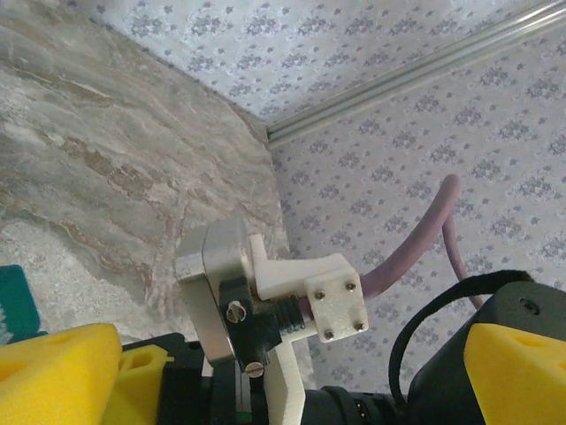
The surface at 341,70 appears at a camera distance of 72 cm.
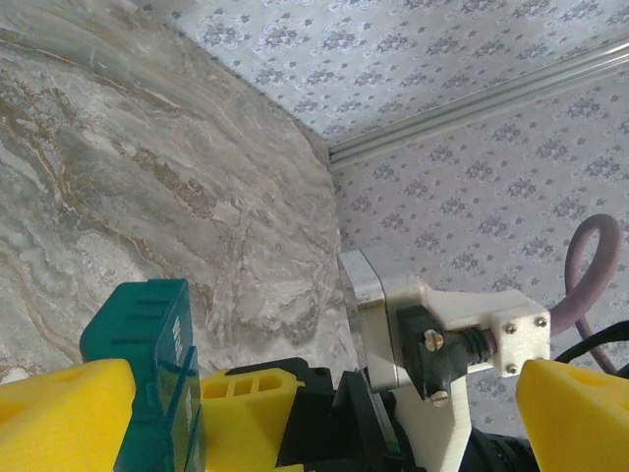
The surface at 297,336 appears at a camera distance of 59 cm.
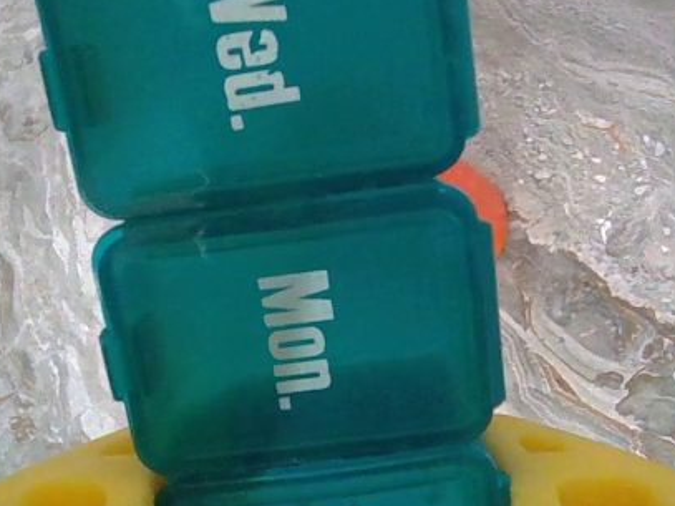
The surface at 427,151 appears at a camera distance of 6 cm.
